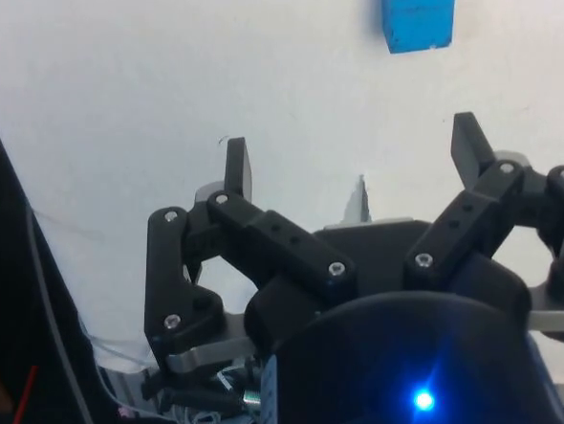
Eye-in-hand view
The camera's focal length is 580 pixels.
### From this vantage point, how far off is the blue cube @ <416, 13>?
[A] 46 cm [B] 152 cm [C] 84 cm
A

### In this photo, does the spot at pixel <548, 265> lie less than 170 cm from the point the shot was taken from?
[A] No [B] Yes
B

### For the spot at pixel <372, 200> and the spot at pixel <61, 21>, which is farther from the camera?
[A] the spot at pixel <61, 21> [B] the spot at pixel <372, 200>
B

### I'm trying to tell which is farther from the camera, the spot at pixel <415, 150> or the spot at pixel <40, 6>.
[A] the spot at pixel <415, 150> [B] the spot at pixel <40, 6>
A

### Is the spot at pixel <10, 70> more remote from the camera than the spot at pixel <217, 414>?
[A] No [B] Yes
A

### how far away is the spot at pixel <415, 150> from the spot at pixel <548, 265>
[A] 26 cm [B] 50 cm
A

